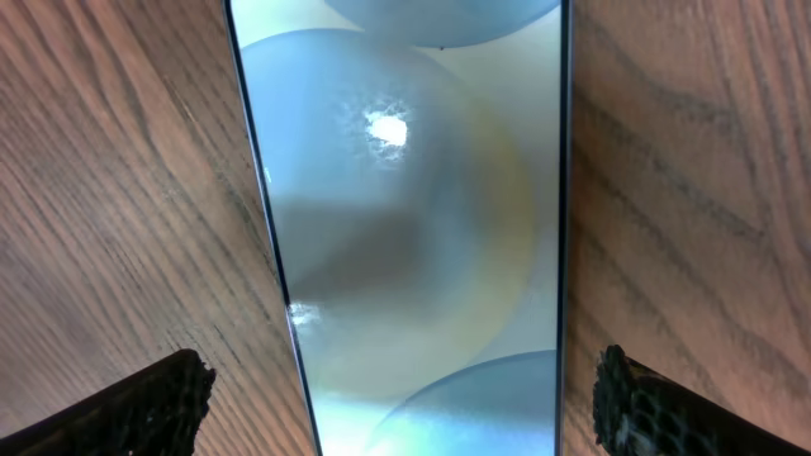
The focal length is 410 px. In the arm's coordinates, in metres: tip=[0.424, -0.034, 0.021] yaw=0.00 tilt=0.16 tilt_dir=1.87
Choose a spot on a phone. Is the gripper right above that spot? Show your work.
Phone: pixel (406, 228)
Where the gripper would land: (407, 320)
Error right in the image: about -0.001 m
Error up in the image: about 0.028 m
Image right, in the arm's axes = (cos(yaw), sin(yaw)) = (cos(0.00), sin(0.00)) = (1.000, 0.000)
Image up, in the arm's axes = (-sin(yaw), cos(yaw)) = (0.000, 1.000)
Move = error right * image right + error up * image up = -0.001 * (1.000, 0.000) + 0.028 * (0.000, 1.000) = (-0.001, 0.028) m
Target = tip + move = (0.424, -0.034) + (-0.001, 0.028) = (0.423, -0.006) m
Length of the move = sqrt((-0.001)^2 + 0.028^2) = 0.028 m
Lined up (within 0.02 m)? 0.028 >= 0.02, so no
